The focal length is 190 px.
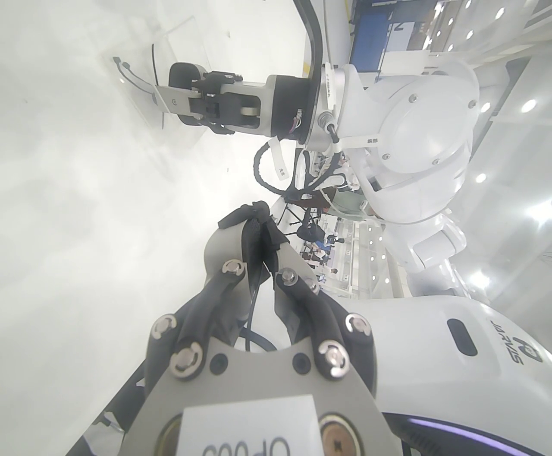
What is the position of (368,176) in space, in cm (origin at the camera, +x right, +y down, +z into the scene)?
(12.7, -6.1, 23.6)

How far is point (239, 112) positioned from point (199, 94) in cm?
4.2

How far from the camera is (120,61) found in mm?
187

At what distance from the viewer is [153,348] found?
67mm

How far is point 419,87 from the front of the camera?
0.150 meters

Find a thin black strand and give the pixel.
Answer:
(253,299)

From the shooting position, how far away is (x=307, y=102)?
17.6 cm

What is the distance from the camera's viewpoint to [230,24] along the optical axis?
0.307m

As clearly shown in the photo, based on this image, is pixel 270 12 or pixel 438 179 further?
pixel 270 12

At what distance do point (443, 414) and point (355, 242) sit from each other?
5.817 m

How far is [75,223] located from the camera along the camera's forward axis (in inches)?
7.23

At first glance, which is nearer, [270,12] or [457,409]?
[457,409]

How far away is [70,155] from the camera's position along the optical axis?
0.558 ft

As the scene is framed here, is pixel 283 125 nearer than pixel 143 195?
Yes

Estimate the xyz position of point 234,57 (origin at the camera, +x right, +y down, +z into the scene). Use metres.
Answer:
(-0.053, -0.293, 0.334)

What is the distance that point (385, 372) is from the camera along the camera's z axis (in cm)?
34.1

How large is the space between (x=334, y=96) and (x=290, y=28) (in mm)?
522

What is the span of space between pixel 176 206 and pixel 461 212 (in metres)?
6.256
